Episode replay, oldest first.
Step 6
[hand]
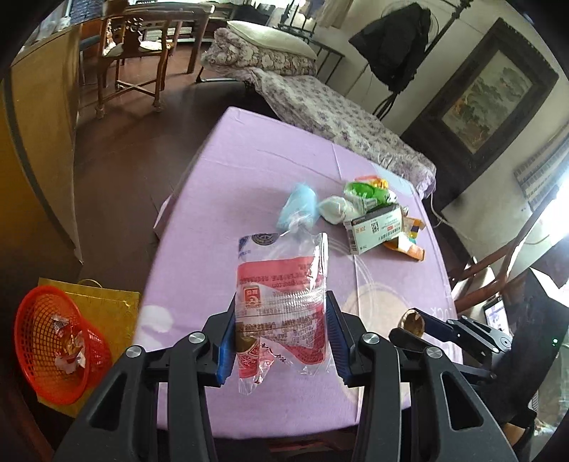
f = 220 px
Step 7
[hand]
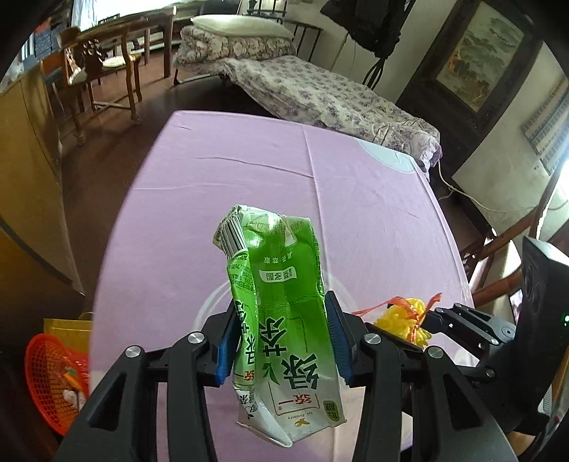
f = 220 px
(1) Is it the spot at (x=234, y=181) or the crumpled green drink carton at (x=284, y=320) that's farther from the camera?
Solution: the spot at (x=234, y=181)
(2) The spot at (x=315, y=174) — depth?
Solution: 27.9 centimetres
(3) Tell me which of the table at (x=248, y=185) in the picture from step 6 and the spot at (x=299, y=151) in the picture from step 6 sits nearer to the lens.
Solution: the table at (x=248, y=185) in the picture from step 6
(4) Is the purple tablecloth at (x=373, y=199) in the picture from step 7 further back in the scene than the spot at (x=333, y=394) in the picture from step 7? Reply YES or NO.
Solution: YES
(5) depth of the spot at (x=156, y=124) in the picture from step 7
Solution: 99.1 centimetres
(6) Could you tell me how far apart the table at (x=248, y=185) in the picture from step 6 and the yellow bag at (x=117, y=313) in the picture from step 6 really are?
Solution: 43.0 centimetres
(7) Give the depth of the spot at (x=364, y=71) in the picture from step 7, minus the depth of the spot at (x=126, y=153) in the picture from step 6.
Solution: 36.5 centimetres
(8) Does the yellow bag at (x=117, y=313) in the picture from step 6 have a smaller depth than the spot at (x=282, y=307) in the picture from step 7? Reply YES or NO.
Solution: NO
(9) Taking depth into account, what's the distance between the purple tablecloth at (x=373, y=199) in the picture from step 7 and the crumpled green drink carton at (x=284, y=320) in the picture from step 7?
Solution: 23.9 centimetres
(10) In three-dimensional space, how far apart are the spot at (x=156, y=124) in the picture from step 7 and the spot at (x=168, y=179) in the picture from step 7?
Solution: 117.3 centimetres
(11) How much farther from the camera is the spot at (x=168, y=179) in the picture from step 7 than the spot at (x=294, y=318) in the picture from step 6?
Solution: 14.1 centimetres
